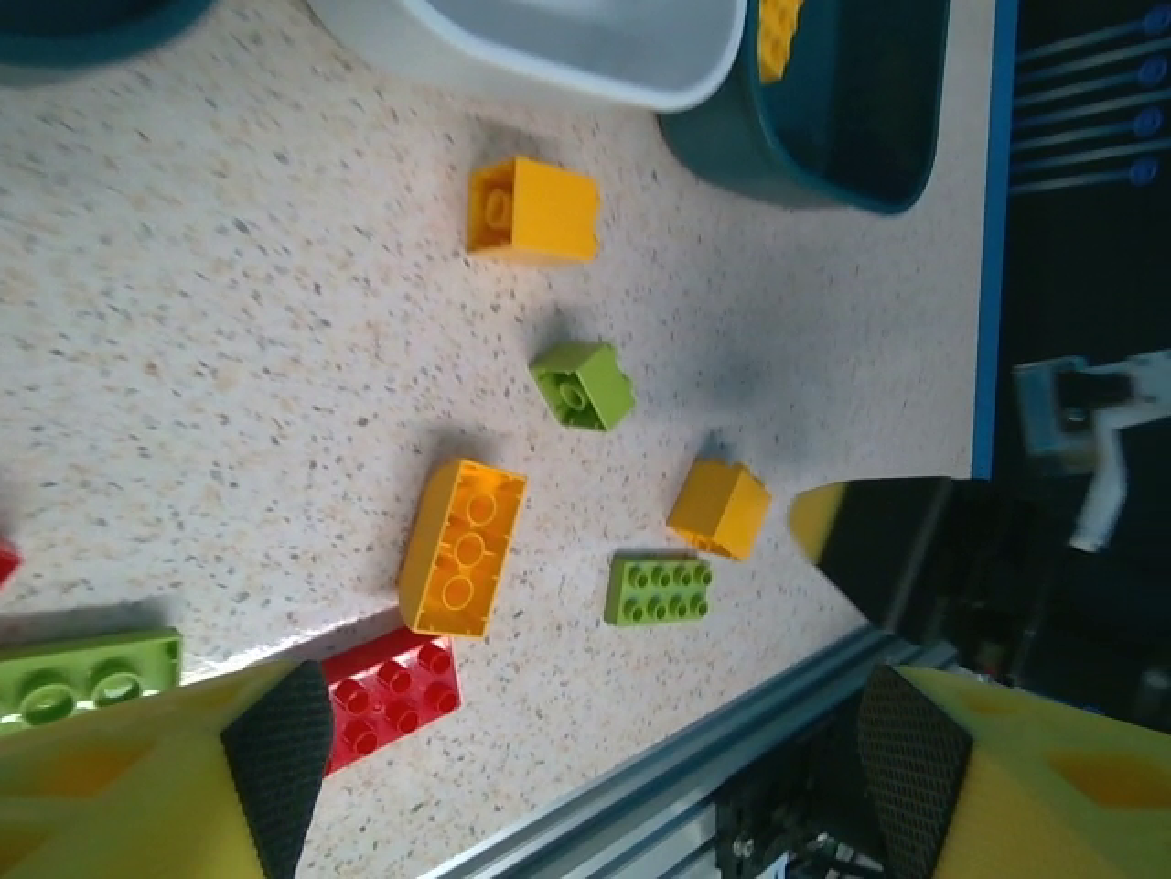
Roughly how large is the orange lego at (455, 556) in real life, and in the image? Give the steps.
Physical size: about 6.4 cm
Edges: (433, 634), (482, 463)
Size in the image = sqrt((482 - 433)^2 + (634 - 463)^2) = 178 px
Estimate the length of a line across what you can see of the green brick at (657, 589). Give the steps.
Physical size: about 3.1 cm
Edges: (657, 559), (657, 623)
Size in the image = 623 - 559 = 64 px
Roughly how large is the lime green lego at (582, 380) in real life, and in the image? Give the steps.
Physical size: about 4.2 cm
Edges: (563, 342), (607, 429)
Size in the image = sqrt((607 - 563)^2 + (429 - 342)^2) = 97 px
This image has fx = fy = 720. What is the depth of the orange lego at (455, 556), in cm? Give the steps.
Distance from the camera = focal length * physical size / size in the image = 720 * 6.4 / 178 = 25.9 cm
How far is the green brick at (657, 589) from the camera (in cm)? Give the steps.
Distance from the camera = focal length * physical size / size in the image = 720 * 3.1 / 64 = 34.9 cm
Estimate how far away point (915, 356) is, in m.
0.528
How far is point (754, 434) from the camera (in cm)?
40.7
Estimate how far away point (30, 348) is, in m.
0.191
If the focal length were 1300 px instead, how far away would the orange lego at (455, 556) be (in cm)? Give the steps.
Distance from the camera = focal length * physical size / size in the image = 1300 * 6.4 / 178 = 46.7 cm
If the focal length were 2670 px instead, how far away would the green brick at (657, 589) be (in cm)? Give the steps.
Distance from the camera = focal length * physical size / size in the image = 2670 * 3.1 / 64 = 129.3 cm
